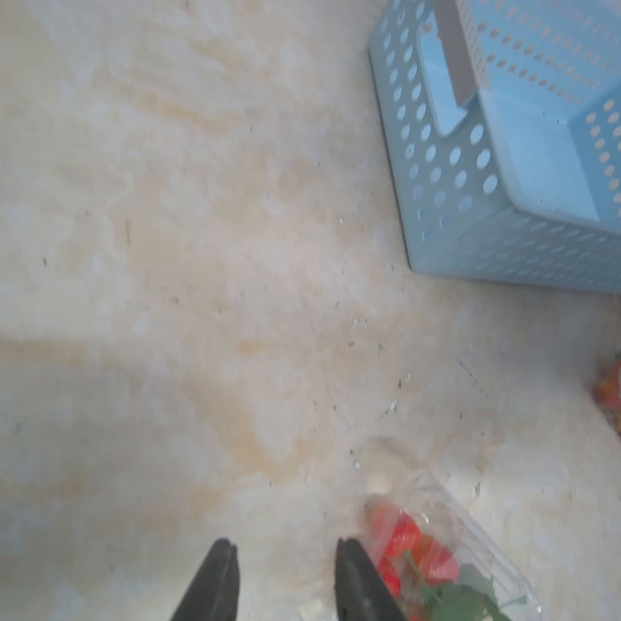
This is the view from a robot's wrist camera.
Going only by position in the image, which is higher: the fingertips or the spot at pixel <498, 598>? The fingertips are higher in the image.
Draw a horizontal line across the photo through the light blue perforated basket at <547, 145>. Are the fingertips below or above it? In the photo, the fingertips are below the light blue perforated basket at <547, 145>.
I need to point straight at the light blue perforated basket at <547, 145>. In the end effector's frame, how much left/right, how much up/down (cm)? The gripper should go 27 centimetres right and 8 centimetres up.
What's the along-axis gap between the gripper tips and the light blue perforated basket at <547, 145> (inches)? 13 inches from the fingertips.
